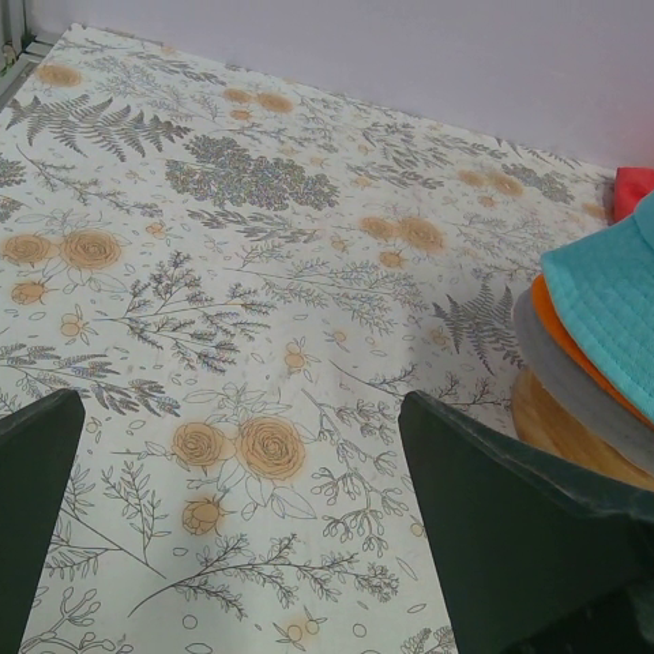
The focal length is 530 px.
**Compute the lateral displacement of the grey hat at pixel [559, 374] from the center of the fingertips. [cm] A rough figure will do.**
right: 15 cm

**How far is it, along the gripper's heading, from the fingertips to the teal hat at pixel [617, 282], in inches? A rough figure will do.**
~4 in

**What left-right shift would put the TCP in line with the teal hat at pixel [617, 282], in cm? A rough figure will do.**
right: 17 cm

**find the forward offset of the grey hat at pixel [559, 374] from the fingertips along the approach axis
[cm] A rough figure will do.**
~7 cm

